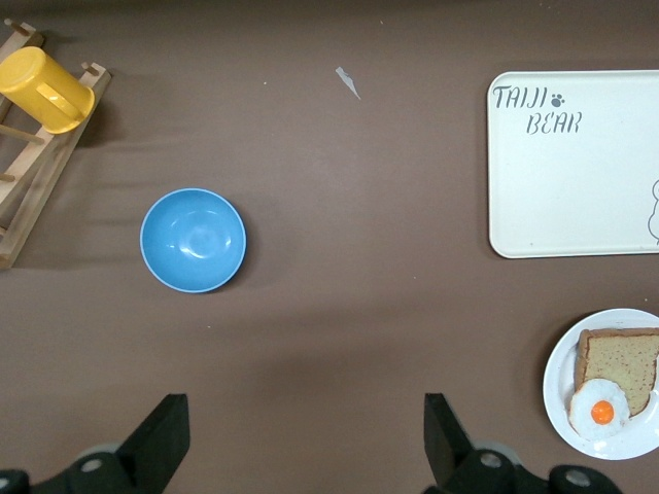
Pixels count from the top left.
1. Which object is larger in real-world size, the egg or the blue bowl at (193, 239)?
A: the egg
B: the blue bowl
B
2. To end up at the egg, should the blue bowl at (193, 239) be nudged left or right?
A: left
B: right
B
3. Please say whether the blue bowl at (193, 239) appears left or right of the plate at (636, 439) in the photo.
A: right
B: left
B
